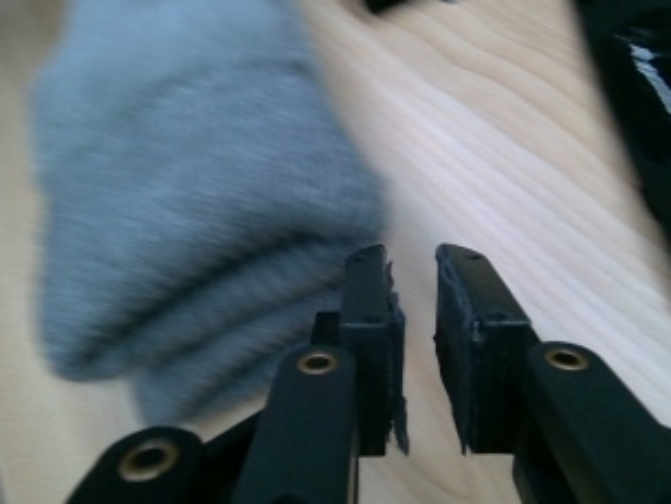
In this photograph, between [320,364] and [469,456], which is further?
[469,456]

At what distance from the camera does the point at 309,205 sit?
13.9 cm

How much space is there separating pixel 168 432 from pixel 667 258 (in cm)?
16.0

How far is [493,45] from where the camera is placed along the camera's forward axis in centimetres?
21.0

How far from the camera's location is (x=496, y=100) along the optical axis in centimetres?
19.5

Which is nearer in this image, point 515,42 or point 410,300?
point 410,300

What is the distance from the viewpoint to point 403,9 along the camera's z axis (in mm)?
231

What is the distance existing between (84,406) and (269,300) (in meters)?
0.078

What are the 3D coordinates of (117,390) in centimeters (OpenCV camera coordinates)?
(-7.3, 4.7, 16.7)

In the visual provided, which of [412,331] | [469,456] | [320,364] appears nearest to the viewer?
[320,364]

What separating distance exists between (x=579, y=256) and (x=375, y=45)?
0.444 ft

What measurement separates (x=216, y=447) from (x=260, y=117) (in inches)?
4.49

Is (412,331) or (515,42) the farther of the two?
(515,42)

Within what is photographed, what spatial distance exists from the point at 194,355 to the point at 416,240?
0.084 meters

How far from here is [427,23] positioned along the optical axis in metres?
0.224

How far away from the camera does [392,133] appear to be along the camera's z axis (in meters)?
0.197

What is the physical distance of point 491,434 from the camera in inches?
2.96

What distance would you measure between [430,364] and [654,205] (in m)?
0.093

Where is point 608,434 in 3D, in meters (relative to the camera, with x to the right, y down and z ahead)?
(0.031, 0.021, 0.052)

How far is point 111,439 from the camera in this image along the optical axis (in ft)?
0.523

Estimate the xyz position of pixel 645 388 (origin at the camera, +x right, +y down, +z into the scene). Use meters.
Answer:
(0.091, 0.040, 0.134)

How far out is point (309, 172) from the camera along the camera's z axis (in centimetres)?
14.4

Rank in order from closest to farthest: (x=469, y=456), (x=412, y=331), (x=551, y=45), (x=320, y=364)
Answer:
(x=320, y=364)
(x=469, y=456)
(x=412, y=331)
(x=551, y=45)
